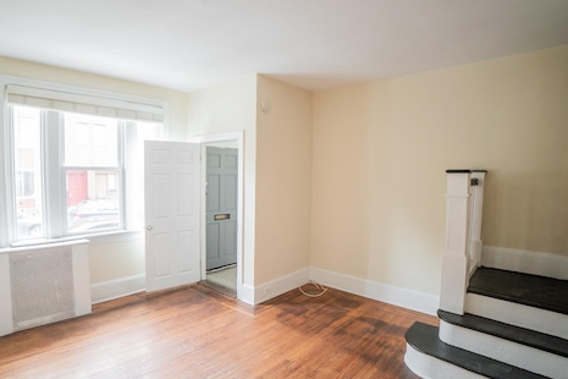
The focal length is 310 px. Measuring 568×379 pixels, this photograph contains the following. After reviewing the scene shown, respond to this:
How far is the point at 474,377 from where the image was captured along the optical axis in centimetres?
238

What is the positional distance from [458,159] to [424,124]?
1.77ft

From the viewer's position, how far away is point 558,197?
10.4 ft

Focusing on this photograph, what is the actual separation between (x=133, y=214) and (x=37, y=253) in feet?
4.09

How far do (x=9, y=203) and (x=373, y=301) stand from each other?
14.3 ft

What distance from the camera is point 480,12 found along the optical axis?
8.05 feet

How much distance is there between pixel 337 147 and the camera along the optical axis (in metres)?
4.41

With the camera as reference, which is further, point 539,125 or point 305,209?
point 305,209

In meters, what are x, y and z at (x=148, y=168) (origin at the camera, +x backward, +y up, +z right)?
(-3.81, 0.27, -1.77)

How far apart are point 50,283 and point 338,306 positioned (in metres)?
3.28

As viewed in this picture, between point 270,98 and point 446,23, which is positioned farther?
point 270,98

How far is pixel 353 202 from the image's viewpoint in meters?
4.28

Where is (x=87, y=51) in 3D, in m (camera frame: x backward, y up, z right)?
(-2.86, 1.35, -1.95)

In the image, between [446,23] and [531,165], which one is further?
[531,165]

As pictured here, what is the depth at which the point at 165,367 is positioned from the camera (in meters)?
2.42

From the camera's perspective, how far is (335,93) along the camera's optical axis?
14.4 feet

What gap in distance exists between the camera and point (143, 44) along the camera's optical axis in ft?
9.01

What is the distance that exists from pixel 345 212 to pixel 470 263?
5.18 ft

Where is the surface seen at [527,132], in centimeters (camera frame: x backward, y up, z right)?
(-330, 54, 229)

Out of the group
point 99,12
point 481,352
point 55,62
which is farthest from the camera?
point 55,62

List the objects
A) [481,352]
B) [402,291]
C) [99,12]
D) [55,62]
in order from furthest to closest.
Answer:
[402,291] → [55,62] → [481,352] → [99,12]

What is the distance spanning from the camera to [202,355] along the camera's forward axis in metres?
2.62

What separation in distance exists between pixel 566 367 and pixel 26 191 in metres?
4.96
